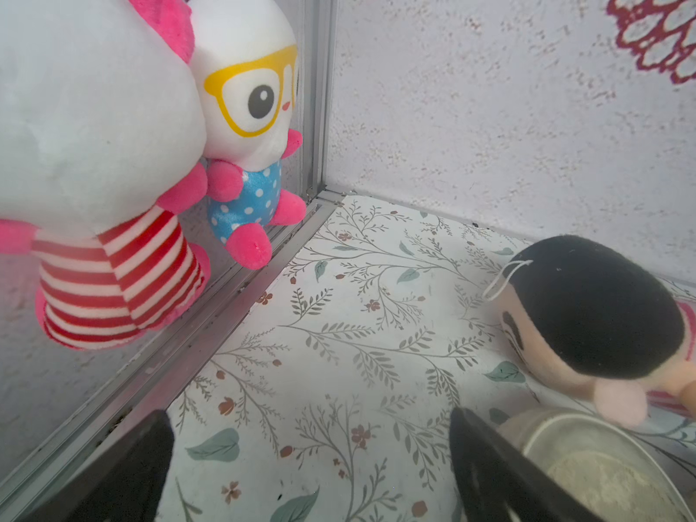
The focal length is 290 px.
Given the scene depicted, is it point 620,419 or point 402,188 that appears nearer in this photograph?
point 620,419

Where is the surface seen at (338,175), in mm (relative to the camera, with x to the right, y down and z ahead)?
(-19, -132, 481)

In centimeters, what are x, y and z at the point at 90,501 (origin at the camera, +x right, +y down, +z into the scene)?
(-5.4, 4.7, 5.6)

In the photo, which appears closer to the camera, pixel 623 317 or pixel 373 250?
pixel 623 317

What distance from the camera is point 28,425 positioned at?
19.2 centimetres

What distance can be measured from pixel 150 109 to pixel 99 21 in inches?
1.09

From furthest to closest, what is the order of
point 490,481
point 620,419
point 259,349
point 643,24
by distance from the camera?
point 643,24 → point 259,349 → point 620,419 → point 490,481

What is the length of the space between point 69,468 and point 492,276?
1.253 feet

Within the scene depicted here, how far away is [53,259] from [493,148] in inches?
16.90

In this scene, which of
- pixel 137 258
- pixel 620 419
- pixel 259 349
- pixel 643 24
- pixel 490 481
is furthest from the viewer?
pixel 643 24

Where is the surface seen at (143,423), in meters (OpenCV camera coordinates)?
(-0.057, 0.043, 0.076)

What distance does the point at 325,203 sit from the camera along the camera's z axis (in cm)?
41.4

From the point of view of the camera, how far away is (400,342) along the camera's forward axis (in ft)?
0.837

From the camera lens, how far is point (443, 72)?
14.08 inches

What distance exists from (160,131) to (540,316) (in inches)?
9.04

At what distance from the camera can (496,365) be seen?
248 millimetres

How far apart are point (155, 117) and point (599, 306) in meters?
0.245

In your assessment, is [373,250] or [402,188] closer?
[373,250]

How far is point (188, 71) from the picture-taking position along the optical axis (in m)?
0.124

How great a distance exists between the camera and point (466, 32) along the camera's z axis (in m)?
0.330

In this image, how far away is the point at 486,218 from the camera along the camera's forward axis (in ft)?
1.409

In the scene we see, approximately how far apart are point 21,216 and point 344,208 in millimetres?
329

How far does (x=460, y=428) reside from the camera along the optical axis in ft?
0.304
